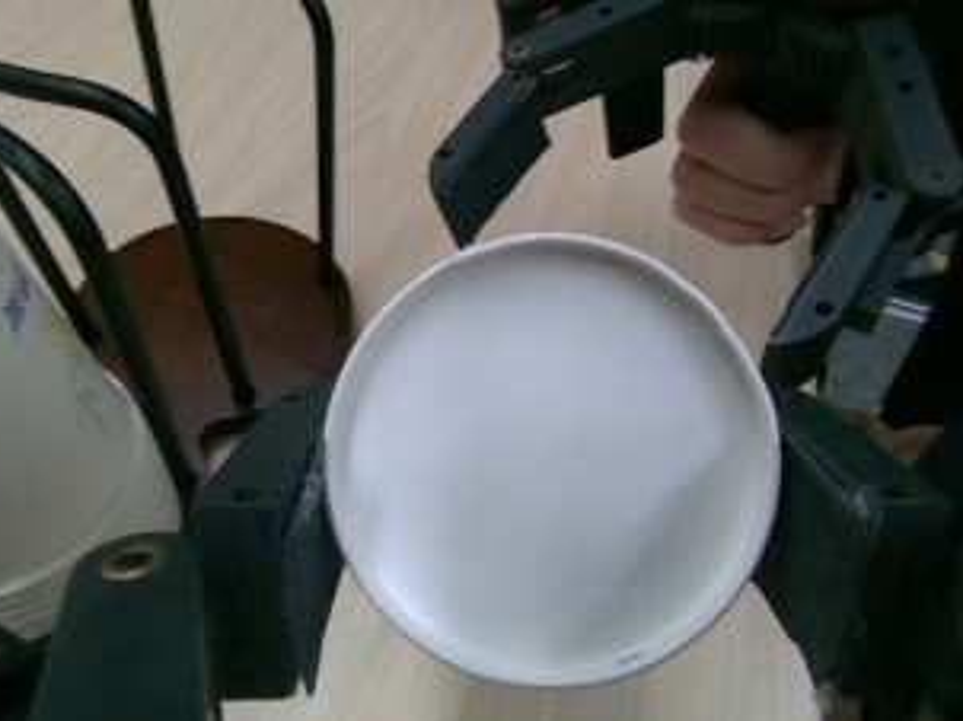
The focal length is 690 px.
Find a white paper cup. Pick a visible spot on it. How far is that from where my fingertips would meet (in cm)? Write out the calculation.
Where the fingertips would meet: pixel (531, 429), depth ≈ 11.4 cm
White paper cup: pixel (553, 460), depth ≈ 8.4 cm
Forward = object depth - fingertip depth = 8.4 - 11.4 = -3.0 cm
Right of the fingertips ≈ 0.0 cm
Down from the fingertips ≈ 0.2 cm
Straight-line distance = sqrt(forward^2 + right^2 + down^2) = sqrt((-3.0)^2 + 0.0^2 + 0.2^2) = 3.0 cm
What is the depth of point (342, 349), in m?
0.269
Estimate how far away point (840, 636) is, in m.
0.072
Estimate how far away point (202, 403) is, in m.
0.245
